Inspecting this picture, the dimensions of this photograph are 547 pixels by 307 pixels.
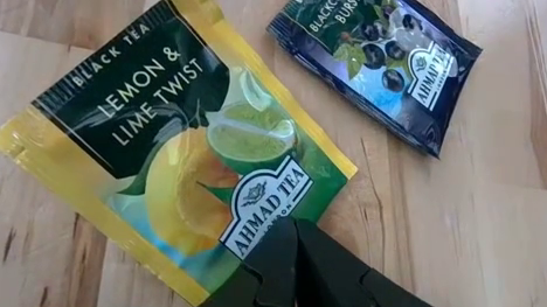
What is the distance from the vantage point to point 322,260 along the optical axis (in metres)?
0.079

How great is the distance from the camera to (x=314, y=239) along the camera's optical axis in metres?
0.089

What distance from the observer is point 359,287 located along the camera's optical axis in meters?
0.067

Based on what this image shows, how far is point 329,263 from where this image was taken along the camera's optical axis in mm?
78

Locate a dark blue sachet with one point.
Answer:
[379, 47]

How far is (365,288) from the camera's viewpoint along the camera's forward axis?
66 mm

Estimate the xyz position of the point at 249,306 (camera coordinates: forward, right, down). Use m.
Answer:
(0.059, -0.004, 0.024)

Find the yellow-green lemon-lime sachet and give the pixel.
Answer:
[174, 160]

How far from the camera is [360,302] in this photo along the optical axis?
2.44 inches

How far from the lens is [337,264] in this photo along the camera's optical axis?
0.252 ft

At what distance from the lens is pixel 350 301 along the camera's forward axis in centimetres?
6.3
